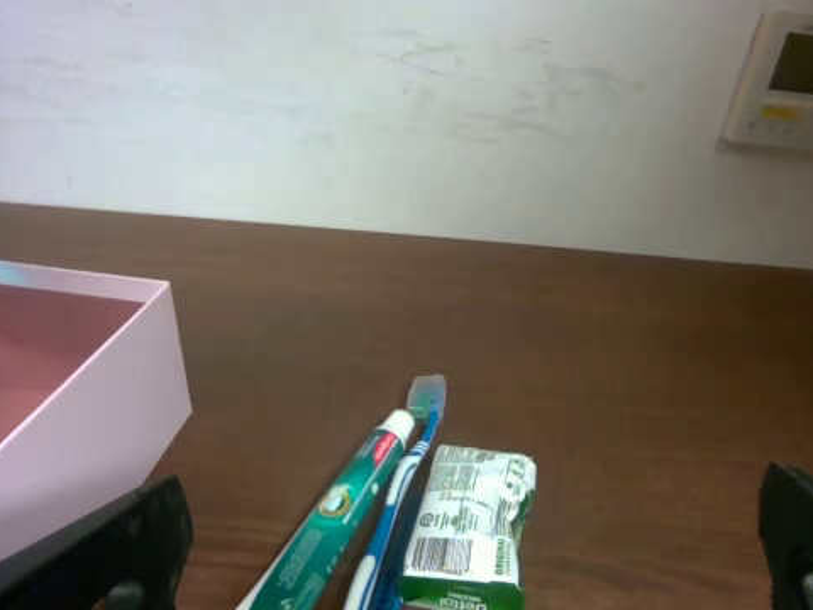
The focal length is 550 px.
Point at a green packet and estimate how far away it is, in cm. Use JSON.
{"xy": [459, 575], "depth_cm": 23.2}
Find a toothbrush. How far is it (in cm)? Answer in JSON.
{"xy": [425, 404], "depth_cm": 35.4}
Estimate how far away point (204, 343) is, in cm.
40.9
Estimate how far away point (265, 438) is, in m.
0.334
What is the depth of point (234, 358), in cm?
39.7
